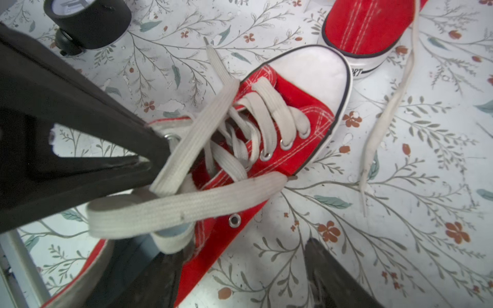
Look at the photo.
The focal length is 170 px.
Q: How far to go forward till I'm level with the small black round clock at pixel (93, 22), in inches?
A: 7.6 in
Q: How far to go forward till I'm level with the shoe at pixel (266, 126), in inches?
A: 1.6 in
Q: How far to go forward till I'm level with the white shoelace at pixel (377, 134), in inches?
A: 3.2 in
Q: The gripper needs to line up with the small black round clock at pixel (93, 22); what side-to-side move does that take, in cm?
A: Left by 19.1 cm
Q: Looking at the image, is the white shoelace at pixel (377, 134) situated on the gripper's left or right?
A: Right
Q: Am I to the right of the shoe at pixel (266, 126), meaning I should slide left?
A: No
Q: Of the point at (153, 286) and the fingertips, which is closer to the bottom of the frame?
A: The point at (153, 286)
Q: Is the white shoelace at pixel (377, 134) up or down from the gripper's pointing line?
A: Up
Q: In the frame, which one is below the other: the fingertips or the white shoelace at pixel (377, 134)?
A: The fingertips
